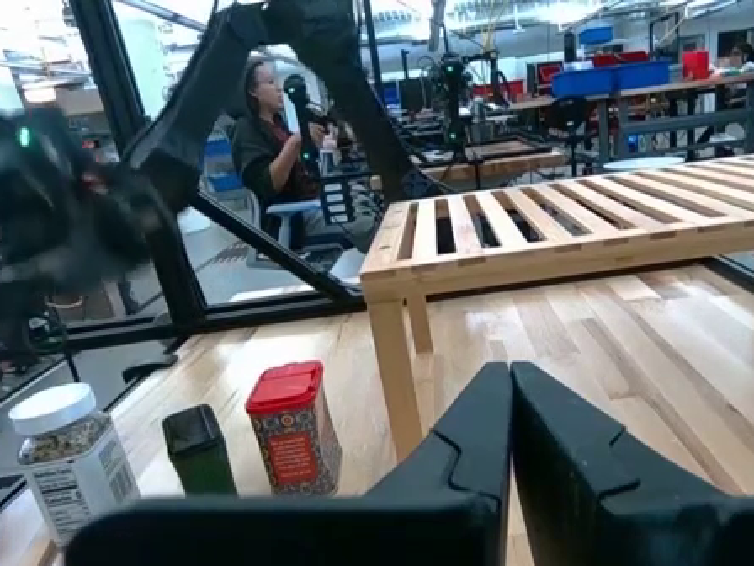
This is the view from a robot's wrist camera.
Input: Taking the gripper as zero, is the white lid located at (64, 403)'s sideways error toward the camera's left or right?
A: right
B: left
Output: B: left
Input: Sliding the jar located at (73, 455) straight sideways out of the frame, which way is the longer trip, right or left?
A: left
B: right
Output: B: right
